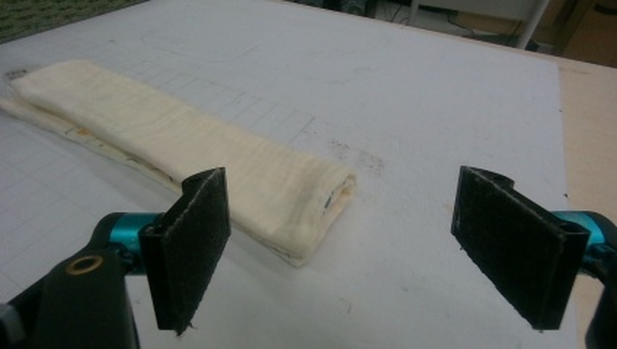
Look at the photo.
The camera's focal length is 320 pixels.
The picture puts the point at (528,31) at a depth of 61.8 inches.
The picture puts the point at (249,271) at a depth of 6.8 inches.
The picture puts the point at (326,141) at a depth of 10.0 inches.
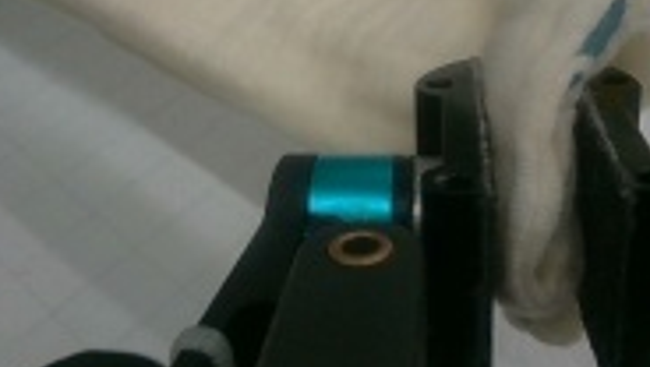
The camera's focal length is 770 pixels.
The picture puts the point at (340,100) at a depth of 5.8 inches.
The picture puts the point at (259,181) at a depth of 8.6 inches.
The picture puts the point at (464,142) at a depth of 3.3 inches.
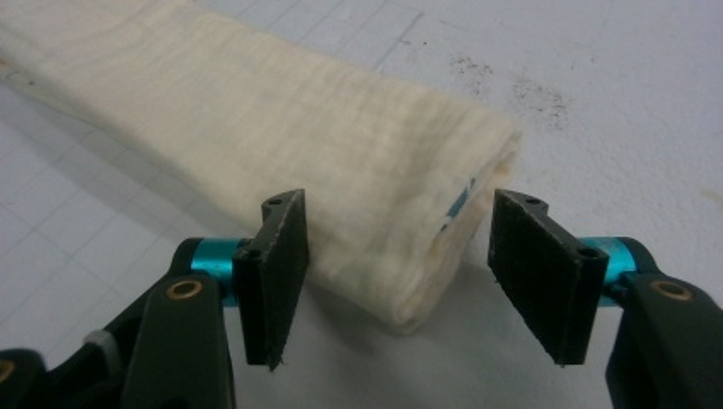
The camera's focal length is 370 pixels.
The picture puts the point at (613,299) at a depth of 2.7 inches.
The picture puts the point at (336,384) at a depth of 3.7 inches.
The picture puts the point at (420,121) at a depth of 4.1 inches.
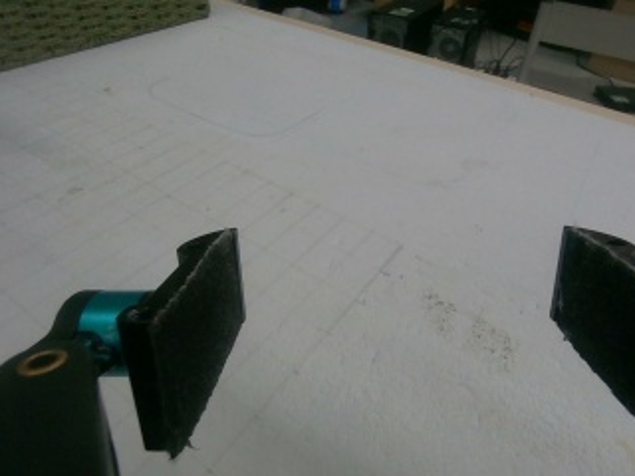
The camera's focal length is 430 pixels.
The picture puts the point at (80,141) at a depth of 12.4 inches.
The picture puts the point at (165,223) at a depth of 9.9 inches.
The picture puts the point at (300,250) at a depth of 9.3 inches.
